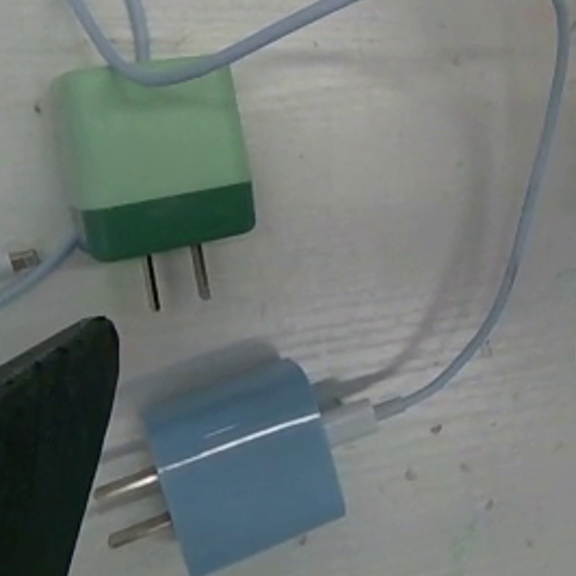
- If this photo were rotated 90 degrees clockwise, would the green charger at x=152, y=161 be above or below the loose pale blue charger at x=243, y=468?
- Above.
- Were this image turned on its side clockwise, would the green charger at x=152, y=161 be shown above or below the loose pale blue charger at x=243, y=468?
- Above.
